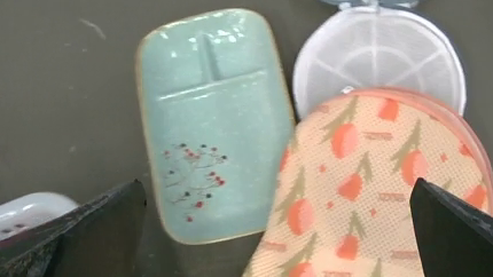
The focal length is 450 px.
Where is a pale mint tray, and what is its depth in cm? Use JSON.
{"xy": [213, 96], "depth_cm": 43.8}
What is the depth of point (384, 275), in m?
0.365
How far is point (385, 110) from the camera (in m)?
0.381
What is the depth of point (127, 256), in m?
0.132
